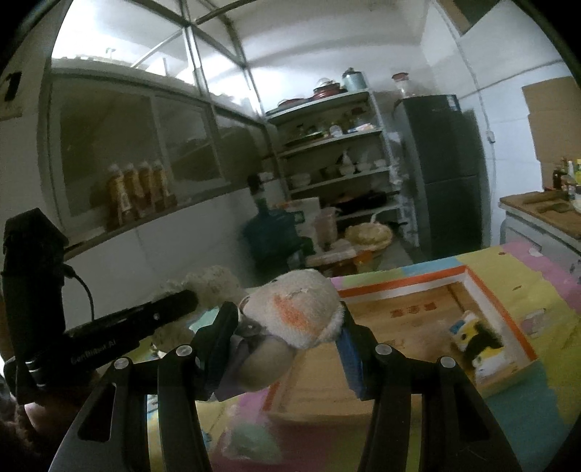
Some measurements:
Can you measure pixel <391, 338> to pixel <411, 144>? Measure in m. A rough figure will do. 1.80 m
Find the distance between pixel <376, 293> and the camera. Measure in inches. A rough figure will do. 14 in
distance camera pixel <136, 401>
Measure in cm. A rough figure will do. 5 cm
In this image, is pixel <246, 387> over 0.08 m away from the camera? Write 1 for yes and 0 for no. 1
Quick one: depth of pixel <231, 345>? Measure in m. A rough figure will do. 0.10 m
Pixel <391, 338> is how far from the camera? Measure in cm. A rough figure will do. 26 cm
